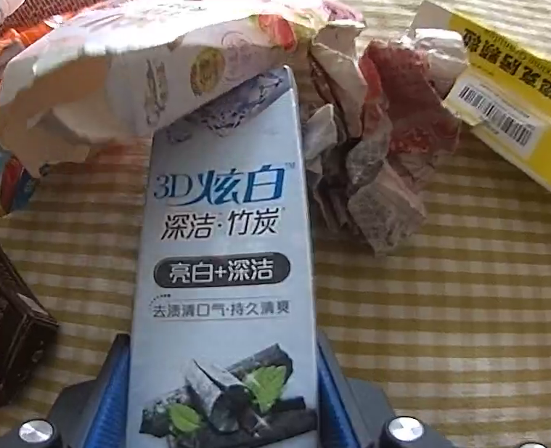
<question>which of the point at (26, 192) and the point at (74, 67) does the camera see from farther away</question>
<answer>point at (26, 192)</answer>
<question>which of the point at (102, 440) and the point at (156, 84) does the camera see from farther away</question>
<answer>point at (156, 84)</answer>
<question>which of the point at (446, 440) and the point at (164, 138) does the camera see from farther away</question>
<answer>point at (164, 138)</answer>
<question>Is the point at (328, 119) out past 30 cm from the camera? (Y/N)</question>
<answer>N.</answer>
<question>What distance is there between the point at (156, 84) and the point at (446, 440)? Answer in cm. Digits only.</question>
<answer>11.1</answer>
